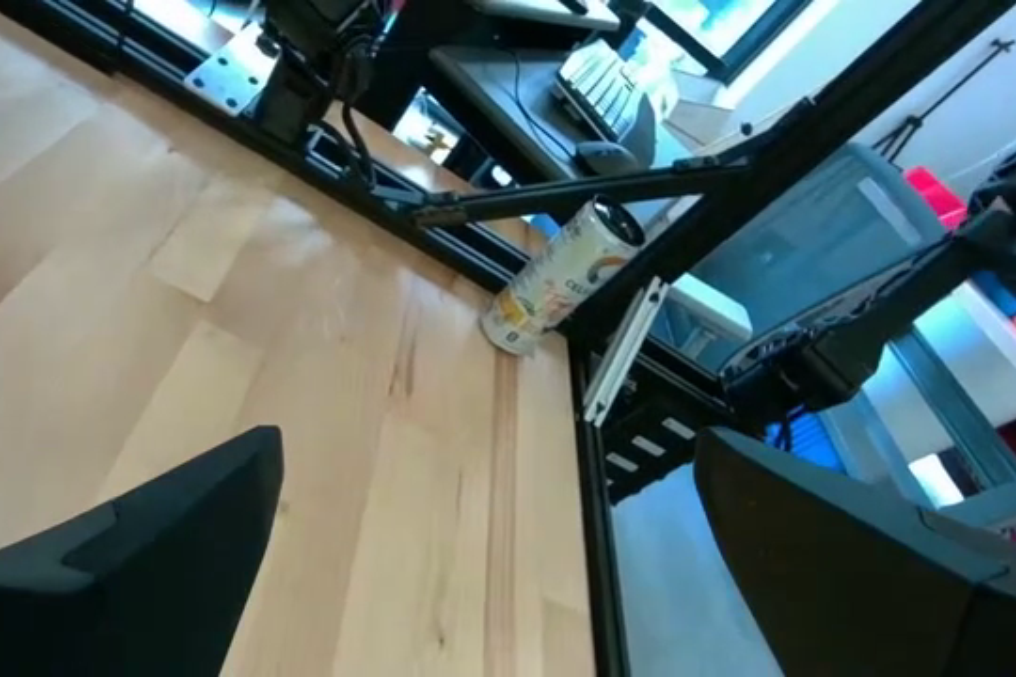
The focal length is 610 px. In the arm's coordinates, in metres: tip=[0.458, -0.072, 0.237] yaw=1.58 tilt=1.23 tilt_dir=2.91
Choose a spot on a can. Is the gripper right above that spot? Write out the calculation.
Can: at (599, 241)
Where the gripper would land: below the image
Gap right in the image ≈ 0.197 m
Gap up in the image ≈ 0.328 m
Image right, in the arm's axes = (cos(yaw), sin(yaw)) = (cos(1.58), sin(1.58)) = (-0.009, 1.000)
Image up, in the arm's axes = (-sin(yaw), cos(yaw)) = (-1.000, -0.009)
Move = gap right * image right + gap up * image up = 0.197 * (-0.009, 1.000) + 0.328 * (-1.000, -0.009) = (-0.330, 0.194) m
Target = tip + move = (0.458, -0.072) + (-0.330, 0.194) = (0.128, 0.122) m
Length of the move = sqrt((-0.330)^2 + 0.194^2) = 0.383 m
Lined up (within 0.02 m)? 0.383 >= 0.02, so no
